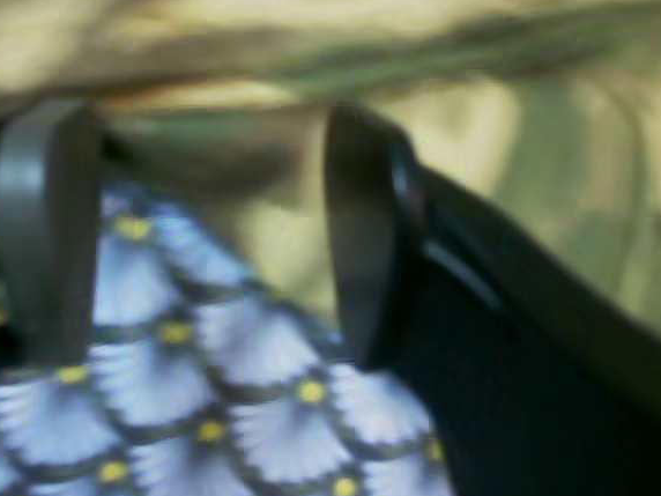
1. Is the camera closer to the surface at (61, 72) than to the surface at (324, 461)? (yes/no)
yes
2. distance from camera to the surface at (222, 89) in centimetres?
13.4 cm
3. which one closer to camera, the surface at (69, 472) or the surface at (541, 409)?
the surface at (541, 409)
